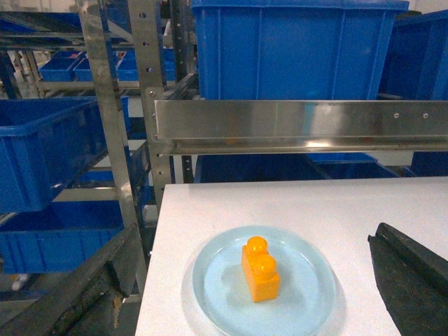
Moving straight along its axis, the tool tip reaches the level of the yellow block at [260, 269] after 150 millimeters.
For the fingers to line up with the yellow block at [260, 269], the hand should shift 27 millimeters to the right.
The gripper's vertical error to the yellow block at [260, 269], expressed in its own frame, is 193 millimeters down.
